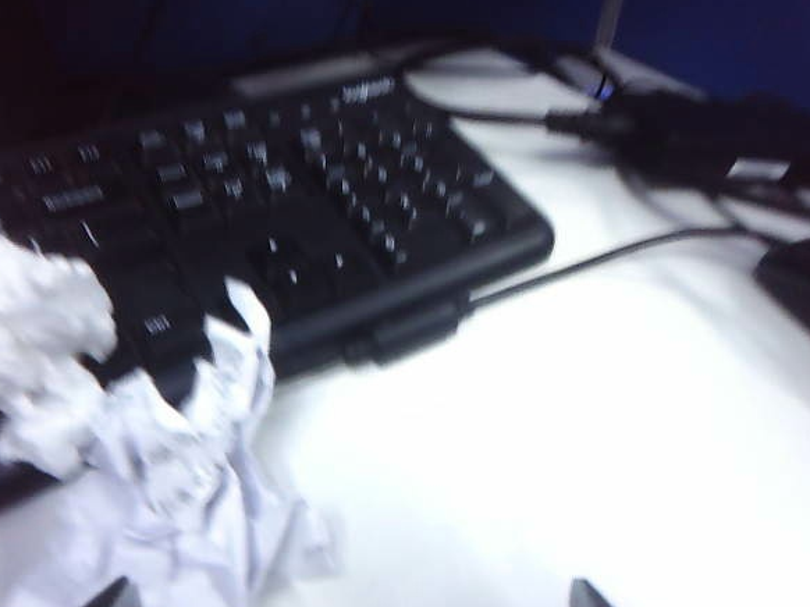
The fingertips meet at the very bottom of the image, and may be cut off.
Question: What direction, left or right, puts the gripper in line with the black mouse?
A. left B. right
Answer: B

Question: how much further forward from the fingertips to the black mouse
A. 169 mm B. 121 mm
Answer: A

